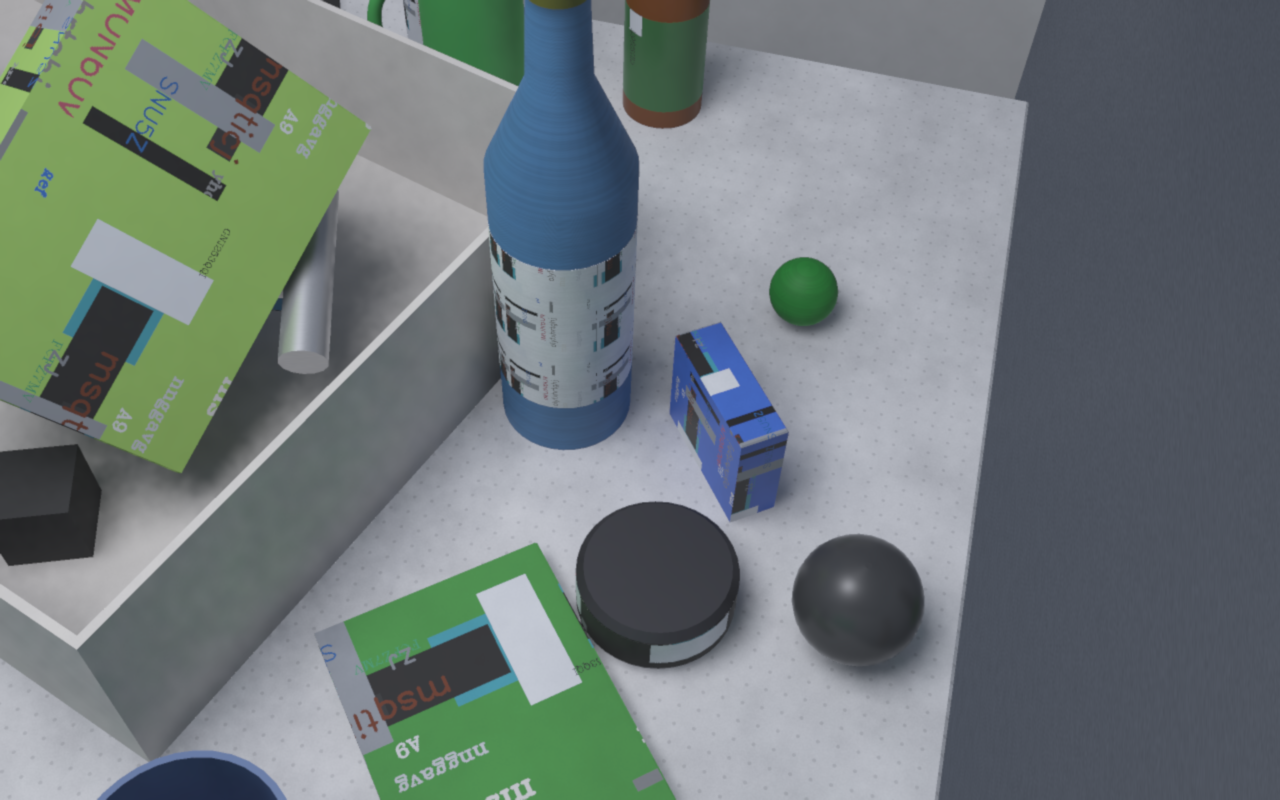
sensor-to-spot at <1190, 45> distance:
85.8 inches
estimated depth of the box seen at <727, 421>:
27.0 inches
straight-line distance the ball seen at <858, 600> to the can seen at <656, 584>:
4.0 inches
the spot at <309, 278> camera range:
28.0 inches
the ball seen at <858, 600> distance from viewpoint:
25.0 inches
